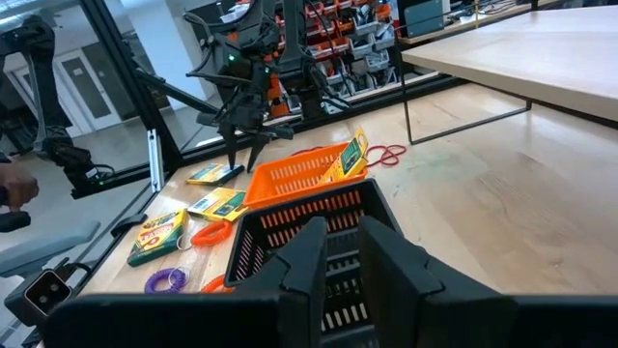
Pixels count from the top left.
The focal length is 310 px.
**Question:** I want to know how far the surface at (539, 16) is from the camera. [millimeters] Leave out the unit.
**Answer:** 408

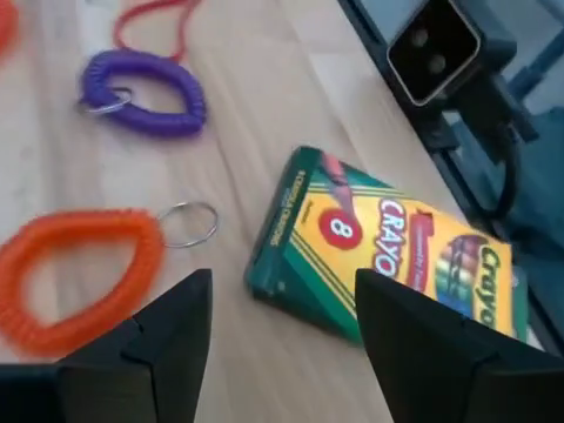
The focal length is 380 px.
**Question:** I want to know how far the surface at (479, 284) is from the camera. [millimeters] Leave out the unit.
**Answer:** 160

